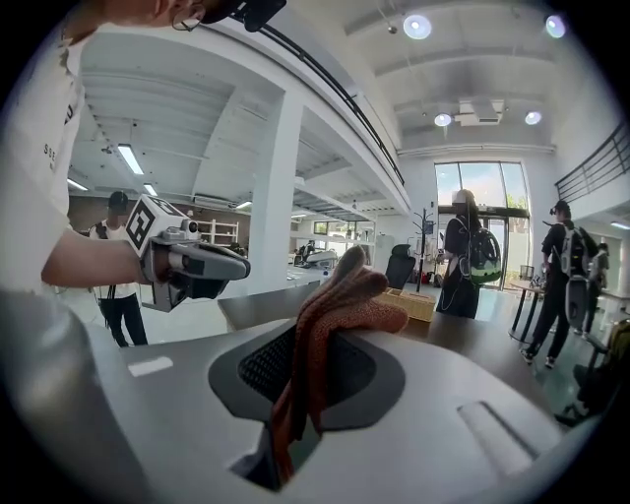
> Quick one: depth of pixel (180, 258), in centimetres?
14.9 cm
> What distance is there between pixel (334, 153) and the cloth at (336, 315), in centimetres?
297.9 cm
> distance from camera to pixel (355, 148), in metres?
1.849 m
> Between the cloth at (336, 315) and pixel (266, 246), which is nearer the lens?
the cloth at (336, 315)
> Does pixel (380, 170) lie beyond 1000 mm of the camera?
yes
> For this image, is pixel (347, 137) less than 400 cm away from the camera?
yes
